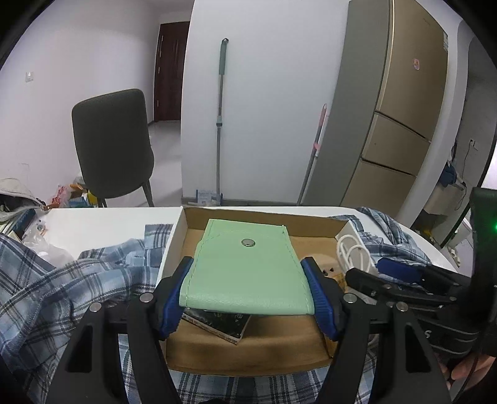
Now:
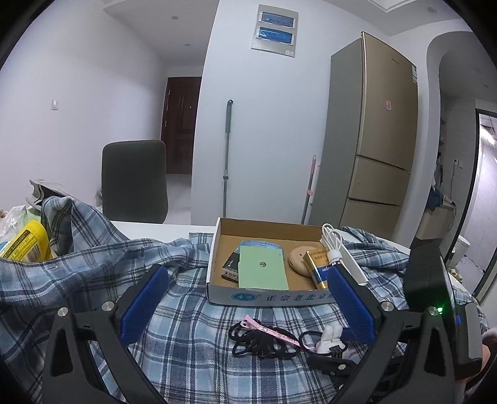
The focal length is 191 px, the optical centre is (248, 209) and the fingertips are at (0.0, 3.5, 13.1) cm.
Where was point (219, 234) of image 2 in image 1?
[184, 231]
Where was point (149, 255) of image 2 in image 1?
[76, 292]
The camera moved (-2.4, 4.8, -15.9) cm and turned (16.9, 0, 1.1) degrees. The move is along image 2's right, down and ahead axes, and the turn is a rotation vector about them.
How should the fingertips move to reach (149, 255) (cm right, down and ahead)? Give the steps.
Match in image 1: (76, 292)
Lens distortion: too large to triangulate
Depth by eye: about 24.3 cm
Right of the camera: about -14.3 cm
Down from the camera: about 6.6 cm
Offset = (right, down, depth) - fingertips = (-14.3, 6.6, 24.3) - (0.0, 3.5, 13.1) = (-14.3, 3.1, 11.2) cm
If I closed now, would that point be between the fingertips? no
